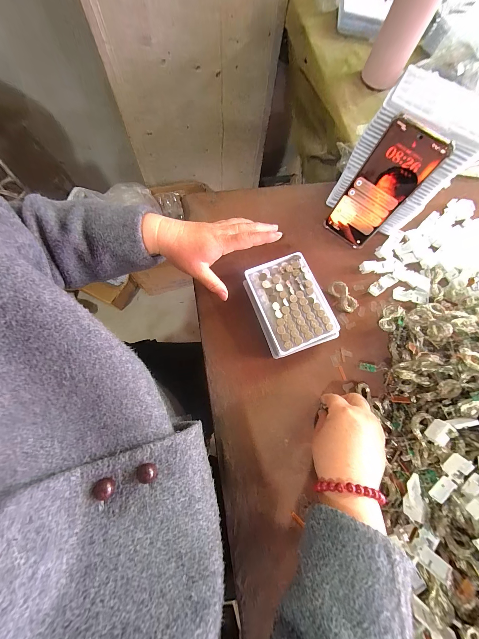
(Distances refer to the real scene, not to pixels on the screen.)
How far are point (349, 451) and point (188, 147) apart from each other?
1.00 m

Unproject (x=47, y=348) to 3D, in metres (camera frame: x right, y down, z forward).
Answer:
(-0.140, 0.021, 0.174)

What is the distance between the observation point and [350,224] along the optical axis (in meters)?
0.40

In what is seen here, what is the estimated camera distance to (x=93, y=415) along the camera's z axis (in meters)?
0.18

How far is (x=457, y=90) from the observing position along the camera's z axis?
11.96 inches

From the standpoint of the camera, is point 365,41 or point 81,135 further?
point 81,135

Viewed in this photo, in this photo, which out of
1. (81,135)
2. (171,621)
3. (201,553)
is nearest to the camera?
(171,621)

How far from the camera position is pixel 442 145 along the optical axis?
0.927ft

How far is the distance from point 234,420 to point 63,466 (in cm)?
19.6

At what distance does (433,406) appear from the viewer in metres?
0.31

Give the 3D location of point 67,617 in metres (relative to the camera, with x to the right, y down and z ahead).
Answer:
(-0.103, 0.179, 0.144)

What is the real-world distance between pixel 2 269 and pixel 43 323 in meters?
0.04

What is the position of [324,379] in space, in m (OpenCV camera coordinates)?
(0.125, 0.089, 0.353)

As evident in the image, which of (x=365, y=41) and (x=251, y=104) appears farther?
(x=251, y=104)

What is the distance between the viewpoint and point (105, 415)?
0.613ft

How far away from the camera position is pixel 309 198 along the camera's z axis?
1.453 feet

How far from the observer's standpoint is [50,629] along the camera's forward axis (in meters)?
0.14

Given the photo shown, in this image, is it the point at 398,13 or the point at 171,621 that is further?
the point at 398,13

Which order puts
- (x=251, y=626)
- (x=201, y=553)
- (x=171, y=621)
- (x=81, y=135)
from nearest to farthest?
(x=171, y=621) < (x=201, y=553) < (x=251, y=626) < (x=81, y=135)

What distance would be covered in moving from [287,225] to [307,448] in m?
0.35

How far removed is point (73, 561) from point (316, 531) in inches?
7.24

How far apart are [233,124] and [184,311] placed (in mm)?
730

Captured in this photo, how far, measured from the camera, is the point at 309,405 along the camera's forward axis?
34.1 centimetres
